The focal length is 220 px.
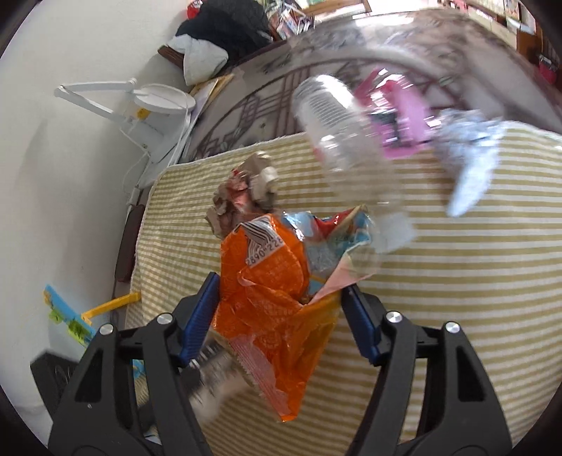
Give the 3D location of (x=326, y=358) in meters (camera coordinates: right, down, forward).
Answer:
(0.034, 0.101, 0.133)

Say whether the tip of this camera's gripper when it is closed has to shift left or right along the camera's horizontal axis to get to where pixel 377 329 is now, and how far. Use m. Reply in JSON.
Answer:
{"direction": "right", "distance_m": 0.035}

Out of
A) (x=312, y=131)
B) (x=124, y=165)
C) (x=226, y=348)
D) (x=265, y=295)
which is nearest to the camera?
(x=265, y=295)

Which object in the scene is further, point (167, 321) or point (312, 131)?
point (312, 131)

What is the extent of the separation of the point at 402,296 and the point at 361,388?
7.3 cm

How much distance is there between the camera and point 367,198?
139mm

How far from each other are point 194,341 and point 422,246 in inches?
5.97

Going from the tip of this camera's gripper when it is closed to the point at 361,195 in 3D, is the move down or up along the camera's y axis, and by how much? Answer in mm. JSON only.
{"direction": "up", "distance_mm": 54}

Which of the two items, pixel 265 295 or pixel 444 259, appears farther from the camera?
pixel 444 259

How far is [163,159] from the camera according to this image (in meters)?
0.429

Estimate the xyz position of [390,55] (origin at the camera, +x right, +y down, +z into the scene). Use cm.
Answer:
(16.6, -24.8, 22.0)

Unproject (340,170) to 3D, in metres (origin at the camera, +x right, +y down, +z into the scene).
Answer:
(0.044, -0.037, 0.150)

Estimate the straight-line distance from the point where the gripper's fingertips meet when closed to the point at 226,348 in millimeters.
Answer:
75

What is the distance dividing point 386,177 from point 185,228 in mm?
250

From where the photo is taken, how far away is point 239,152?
0.280 m

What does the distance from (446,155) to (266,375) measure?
7.17 inches

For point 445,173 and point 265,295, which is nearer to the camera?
point 265,295

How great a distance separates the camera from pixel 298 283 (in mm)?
91

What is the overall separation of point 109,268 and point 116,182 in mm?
204

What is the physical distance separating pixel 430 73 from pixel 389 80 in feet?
0.416

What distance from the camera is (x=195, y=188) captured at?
11.82 inches

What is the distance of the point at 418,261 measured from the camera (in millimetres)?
128

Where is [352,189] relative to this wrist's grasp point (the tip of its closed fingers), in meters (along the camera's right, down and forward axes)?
(0.051, -0.059, 0.019)

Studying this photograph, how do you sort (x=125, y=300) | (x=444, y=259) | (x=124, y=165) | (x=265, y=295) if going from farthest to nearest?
(x=124, y=165), (x=125, y=300), (x=444, y=259), (x=265, y=295)

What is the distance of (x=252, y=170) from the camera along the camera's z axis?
18.0 cm

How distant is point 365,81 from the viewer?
0.214 metres

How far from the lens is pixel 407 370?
0.044 meters
